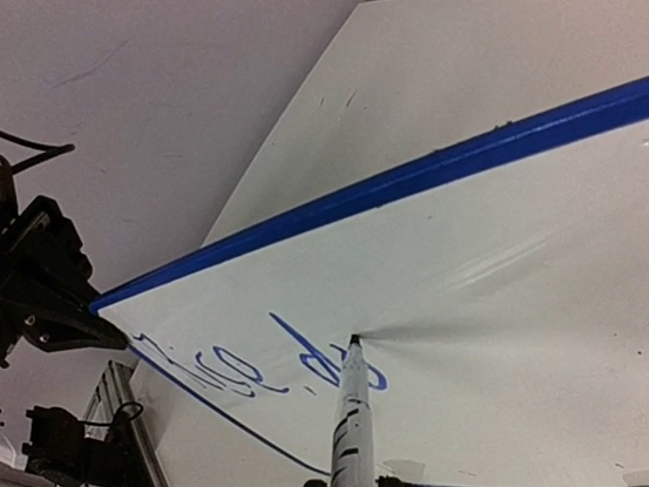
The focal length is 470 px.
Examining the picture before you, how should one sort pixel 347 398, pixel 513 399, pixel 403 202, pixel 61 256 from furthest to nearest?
1. pixel 61 256
2. pixel 513 399
3. pixel 347 398
4. pixel 403 202

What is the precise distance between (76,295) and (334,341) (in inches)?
6.80

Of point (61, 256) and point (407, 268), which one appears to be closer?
point (407, 268)

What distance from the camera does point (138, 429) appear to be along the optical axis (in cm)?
58.7

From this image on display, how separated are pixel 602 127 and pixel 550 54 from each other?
0.372 meters

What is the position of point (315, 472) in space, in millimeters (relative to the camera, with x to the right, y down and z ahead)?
(-9, 184, 353)

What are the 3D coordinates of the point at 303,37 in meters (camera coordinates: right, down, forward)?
(-0.036, -0.317, 0.688)

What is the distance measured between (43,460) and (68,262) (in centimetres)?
35.6

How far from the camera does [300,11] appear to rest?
67.3cm

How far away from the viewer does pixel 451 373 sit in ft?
0.488

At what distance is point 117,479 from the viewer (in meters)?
0.522

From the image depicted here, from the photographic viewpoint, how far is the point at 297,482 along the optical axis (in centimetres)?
36.6

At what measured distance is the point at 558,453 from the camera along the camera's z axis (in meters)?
0.169

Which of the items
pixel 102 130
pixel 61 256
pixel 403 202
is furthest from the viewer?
pixel 102 130

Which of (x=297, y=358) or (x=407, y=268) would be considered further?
(x=297, y=358)

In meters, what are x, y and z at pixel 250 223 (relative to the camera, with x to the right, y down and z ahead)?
(-0.096, -0.026, 0.614)

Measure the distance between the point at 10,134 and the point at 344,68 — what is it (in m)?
0.467

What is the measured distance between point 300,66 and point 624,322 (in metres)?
0.677

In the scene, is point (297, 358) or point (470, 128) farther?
point (470, 128)

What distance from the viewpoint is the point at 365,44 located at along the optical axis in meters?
0.621

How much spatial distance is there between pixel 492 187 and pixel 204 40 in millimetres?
634

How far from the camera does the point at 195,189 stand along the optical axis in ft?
2.235

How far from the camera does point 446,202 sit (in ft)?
0.314
